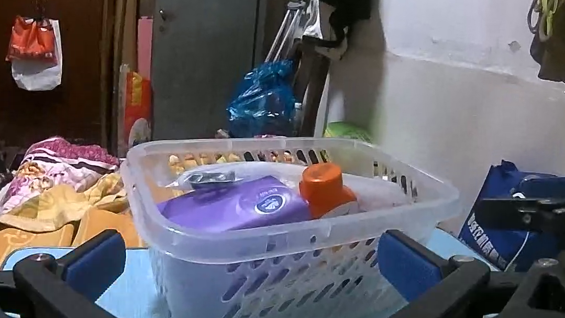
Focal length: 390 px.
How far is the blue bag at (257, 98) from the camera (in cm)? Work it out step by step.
Real size ≈ 28.1 cm
Opposite edges: (232, 100), (294, 97)
Apparent size = √((294 − 232)² + (100 − 97)²) = 62 px
Depth = focal length × real size ÷ apparent size = 390 × 28.1 ÷ 62 = 176.8 cm
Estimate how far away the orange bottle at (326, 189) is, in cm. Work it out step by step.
Real size ≈ 3.8 cm
Opposite edges: (301, 195), (345, 186)
Apparent size = √((345 − 301)² + (195 − 186)²) = 45 px
Depth = focal length × real size ÷ apparent size = 390 × 3.8 ÷ 45 = 32.9 cm
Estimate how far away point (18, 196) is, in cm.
91.5
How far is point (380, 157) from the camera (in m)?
0.44
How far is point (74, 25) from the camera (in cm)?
210.1
